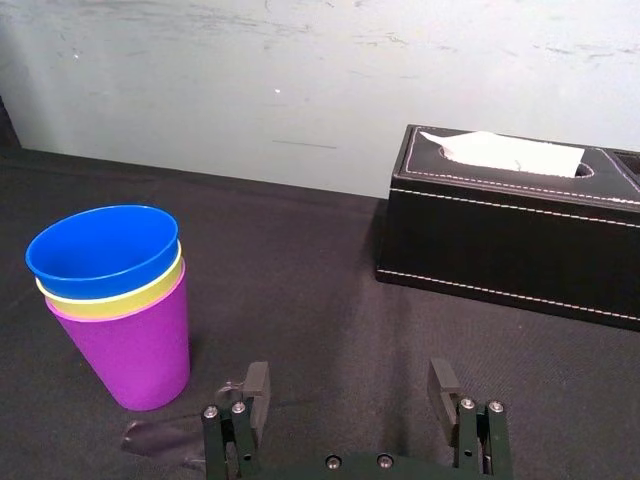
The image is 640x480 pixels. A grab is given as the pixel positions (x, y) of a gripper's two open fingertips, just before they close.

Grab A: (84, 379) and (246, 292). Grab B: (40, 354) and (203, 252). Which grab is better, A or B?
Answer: B

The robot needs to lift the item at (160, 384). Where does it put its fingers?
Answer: [[22, 318], [204, 262]]

